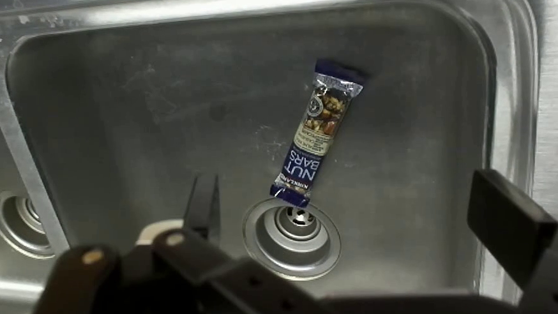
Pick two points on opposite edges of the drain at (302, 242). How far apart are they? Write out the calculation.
Physical span ≈ 11.3 cm
Endpoints: (243, 231), (339, 249)
Span in the image = √((339 - 243)² + (249 - 231)²) = 98 px
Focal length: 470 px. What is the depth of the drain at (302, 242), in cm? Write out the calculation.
Depth = focal length · physical span / span in the image = 470 · 11.3 / 98 = 54.2 cm
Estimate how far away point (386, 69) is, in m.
0.405
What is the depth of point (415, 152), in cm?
43.3
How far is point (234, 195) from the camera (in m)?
0.524
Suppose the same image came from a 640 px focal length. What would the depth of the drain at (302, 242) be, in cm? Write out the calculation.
Depth = focal length · physical span / span in the image = 640 · 11.3 / 98 = 73.8 cm
